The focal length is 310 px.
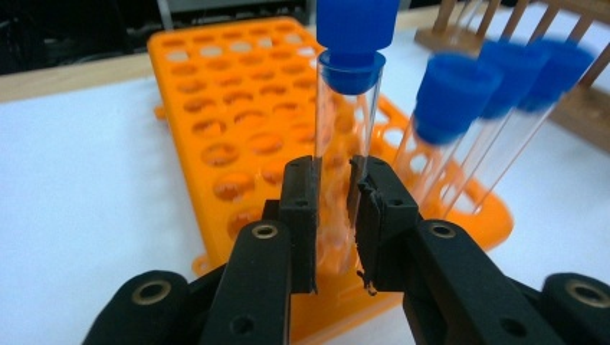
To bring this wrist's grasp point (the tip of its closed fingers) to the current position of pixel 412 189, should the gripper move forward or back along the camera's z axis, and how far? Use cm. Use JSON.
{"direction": "back", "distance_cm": 2.9}

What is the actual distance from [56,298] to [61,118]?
157 mm

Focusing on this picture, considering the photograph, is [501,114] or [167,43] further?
[167,43]

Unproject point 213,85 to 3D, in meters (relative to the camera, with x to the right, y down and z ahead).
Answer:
(-0.057, -0.055, 0.194)

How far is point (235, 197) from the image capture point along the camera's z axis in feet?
0.443

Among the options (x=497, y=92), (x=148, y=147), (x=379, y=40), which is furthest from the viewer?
(x=148, y=147)

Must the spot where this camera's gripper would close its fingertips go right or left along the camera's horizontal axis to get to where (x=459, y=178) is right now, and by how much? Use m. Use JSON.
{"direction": "right", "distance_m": 0.046}

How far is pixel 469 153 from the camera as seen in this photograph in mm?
104

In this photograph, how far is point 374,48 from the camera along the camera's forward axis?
0.203 feet

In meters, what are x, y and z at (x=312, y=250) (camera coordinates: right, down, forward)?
(0.002, 0.020, 0.080)

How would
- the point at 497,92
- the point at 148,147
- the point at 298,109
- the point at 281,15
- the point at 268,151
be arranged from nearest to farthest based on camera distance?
the point at 497,92 < the point at 268,151 < the point at 298,109 < the point at 148,147 < the point at 281,15

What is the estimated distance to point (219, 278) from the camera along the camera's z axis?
0.072 metres

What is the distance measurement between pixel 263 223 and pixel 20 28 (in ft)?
6.085

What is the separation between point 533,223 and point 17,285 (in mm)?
284

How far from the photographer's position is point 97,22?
1341 mm

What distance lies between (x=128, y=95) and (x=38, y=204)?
0.120 metres

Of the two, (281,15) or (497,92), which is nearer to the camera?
(497,92)

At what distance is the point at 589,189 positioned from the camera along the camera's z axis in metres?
0.215

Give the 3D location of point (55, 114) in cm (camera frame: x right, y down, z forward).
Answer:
(-19.8, -4.7, 24.5)

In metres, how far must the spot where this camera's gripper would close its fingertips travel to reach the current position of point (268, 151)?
0.055

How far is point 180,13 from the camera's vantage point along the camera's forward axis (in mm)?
1836

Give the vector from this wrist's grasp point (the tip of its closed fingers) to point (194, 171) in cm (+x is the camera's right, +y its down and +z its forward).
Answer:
(-6.0, -0.8, 2.8)

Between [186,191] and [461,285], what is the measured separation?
6.87 inches

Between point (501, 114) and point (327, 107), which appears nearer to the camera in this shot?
point (327, 107)

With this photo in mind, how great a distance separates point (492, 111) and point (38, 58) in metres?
1.911

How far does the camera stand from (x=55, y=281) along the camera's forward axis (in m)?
0.152

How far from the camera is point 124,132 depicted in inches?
9.18
